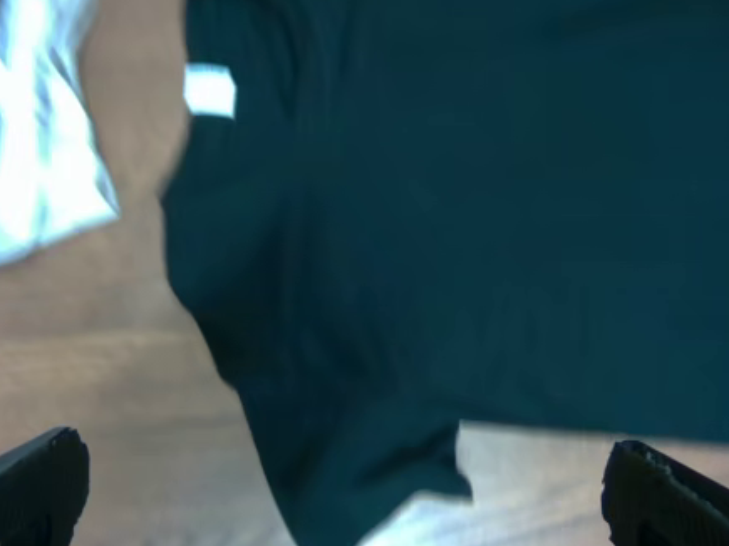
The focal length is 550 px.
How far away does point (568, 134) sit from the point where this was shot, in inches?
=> Approximately 17.3 in
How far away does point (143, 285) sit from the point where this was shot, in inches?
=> Approximately 16.3 in
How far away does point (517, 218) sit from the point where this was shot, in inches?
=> Approximately 17.2 in
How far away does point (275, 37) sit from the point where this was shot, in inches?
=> Approximately 16.5 in
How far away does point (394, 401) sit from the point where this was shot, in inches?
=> Approximately 16.8 in
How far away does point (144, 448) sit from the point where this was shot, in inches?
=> Approximately 16.3 in
